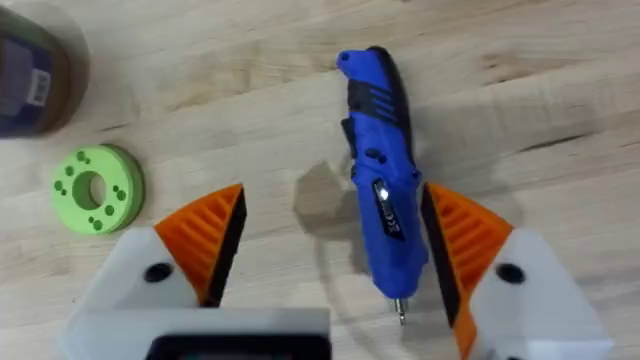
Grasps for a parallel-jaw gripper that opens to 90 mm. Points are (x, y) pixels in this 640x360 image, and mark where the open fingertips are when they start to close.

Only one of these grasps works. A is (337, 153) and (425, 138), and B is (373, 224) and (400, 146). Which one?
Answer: A

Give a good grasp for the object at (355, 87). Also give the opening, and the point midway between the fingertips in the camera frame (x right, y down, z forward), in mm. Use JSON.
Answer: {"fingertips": [[340, 177], [430, 163]], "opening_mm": 76, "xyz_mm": [51, -3, 310]}

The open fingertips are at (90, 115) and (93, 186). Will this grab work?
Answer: No

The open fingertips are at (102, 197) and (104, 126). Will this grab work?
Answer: Yes

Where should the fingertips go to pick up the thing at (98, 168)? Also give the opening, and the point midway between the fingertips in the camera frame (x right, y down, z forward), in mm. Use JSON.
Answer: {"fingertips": [[100, 135], [103, 187]], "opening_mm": 52, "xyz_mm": [-222, -13, 364]}

